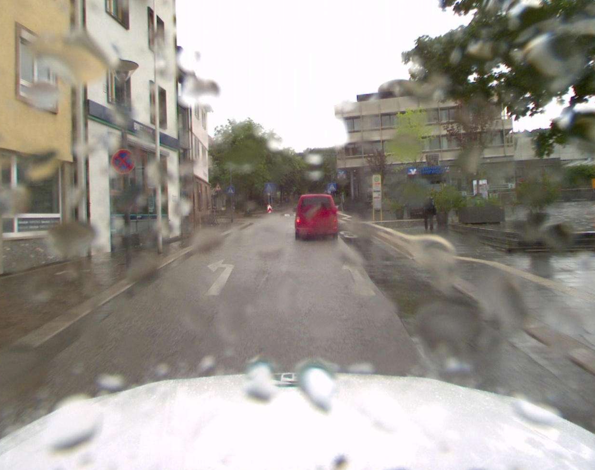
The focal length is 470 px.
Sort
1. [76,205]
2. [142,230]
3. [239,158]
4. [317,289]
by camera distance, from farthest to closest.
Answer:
[239,158] > [142,230] > [76,205] > [317,289]

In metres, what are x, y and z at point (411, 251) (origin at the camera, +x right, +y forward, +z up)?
(3.20, 13.28, -0.44)

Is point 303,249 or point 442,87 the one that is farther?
point 303,249

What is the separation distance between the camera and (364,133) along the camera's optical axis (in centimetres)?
6161

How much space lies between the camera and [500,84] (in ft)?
35.3

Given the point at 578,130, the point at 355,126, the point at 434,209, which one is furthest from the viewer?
the point at 355,126

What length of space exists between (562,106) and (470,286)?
13.3ft

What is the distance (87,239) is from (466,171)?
18772mm

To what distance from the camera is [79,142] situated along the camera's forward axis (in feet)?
44.9

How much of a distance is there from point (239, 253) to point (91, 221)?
4.76 metres

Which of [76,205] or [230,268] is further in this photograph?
[76,205]

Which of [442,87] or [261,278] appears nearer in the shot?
[261,278]

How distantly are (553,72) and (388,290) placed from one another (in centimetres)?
555

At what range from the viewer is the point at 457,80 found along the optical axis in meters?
9.79

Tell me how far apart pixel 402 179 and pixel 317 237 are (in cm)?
3953

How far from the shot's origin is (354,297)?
744 centimetres

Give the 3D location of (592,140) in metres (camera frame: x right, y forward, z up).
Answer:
(5.72, 9.06, 1.82)

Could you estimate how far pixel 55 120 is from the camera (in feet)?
42.1

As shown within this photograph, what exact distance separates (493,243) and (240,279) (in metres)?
8.26

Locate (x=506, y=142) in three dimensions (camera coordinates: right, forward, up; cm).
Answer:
(2567, 5711, 1136)

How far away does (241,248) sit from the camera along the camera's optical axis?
52.7 feet

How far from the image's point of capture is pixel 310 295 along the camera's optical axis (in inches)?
302

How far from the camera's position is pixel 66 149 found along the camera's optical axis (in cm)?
1331
